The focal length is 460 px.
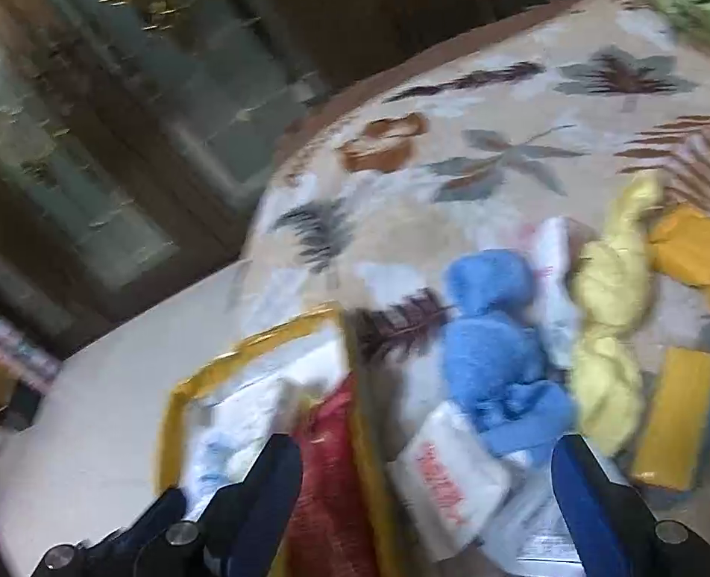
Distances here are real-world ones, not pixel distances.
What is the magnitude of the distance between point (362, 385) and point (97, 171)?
145.0 cm

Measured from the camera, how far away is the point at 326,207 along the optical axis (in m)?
0.50

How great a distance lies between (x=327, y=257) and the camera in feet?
1.43

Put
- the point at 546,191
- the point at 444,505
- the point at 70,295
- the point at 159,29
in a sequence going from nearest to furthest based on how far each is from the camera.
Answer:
the point at 444,505 < the point at 546,191 < the point at 159,29 < the point at 70,295

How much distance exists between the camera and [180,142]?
1.27 m

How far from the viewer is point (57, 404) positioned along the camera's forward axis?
1.95 metres

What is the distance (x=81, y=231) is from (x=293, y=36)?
3.682 ft

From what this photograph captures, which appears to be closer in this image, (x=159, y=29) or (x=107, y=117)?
(x=159, y=29)

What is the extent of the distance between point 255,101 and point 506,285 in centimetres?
108.1

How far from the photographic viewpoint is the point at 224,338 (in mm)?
1325

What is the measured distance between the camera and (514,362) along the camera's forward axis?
0.25 meters

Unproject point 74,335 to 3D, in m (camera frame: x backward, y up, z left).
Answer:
(-2.080, -0.212, 1.487)

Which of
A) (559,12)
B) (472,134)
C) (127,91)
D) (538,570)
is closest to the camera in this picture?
(538,570)

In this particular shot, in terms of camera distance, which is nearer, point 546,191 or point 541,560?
point 541,560

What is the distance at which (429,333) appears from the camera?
0.33 meters

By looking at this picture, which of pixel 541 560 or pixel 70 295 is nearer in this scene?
pixel 541 560

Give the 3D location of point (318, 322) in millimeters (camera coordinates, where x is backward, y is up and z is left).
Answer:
(-364, -27, 29)

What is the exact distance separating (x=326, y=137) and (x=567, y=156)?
388 mm

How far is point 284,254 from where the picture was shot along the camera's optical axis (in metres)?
0.50

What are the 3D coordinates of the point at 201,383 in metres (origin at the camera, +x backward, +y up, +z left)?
(-0.393, -0.082, 0.140)

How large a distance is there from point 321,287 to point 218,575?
0.35m

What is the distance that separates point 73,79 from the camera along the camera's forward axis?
3.580 ft

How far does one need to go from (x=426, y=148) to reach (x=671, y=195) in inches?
10.51
